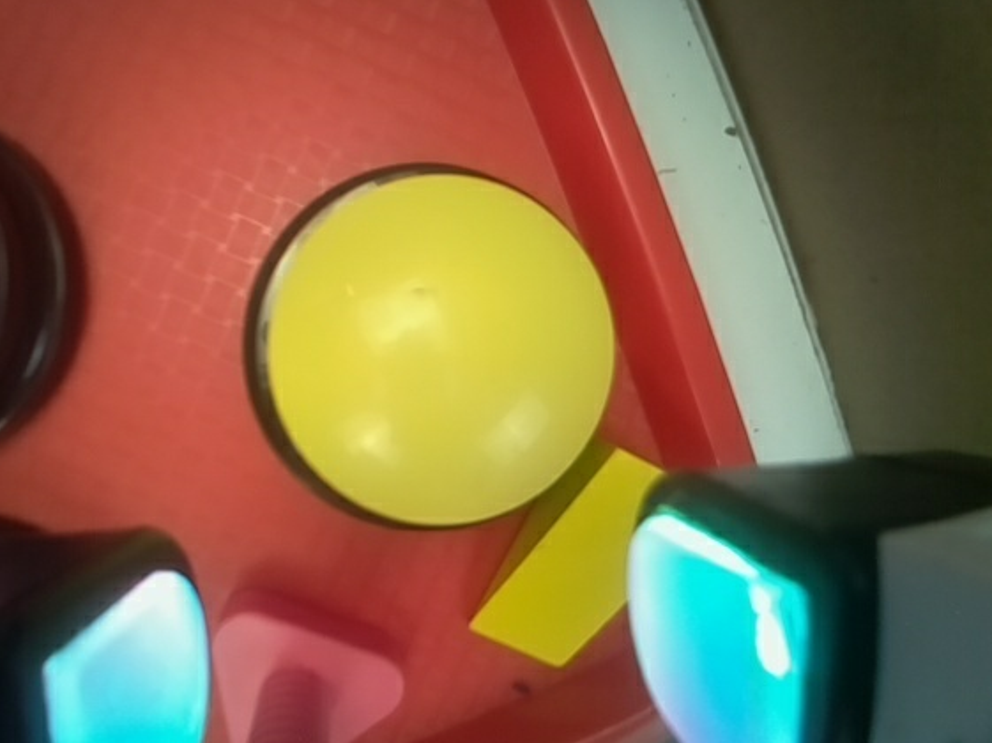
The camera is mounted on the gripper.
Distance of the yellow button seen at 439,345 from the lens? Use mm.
112 mm
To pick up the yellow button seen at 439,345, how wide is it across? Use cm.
7.0 cm
